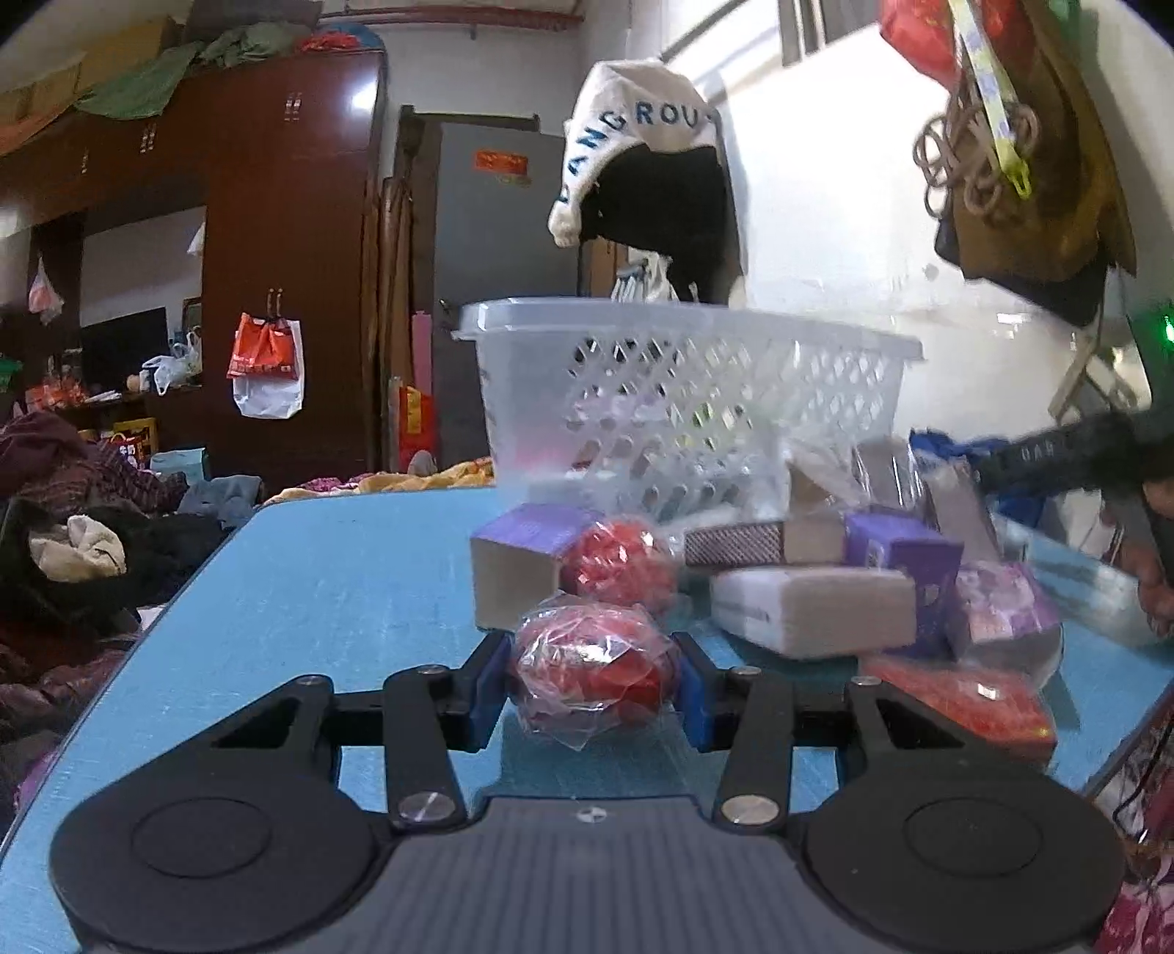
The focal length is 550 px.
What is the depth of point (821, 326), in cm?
25.9
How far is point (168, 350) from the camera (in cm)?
204.3
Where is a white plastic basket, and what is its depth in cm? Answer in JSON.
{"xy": [637, 409], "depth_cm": 26.3}
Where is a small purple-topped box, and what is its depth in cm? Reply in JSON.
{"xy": [519, 551], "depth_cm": 19.3}
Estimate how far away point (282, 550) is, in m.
0.287
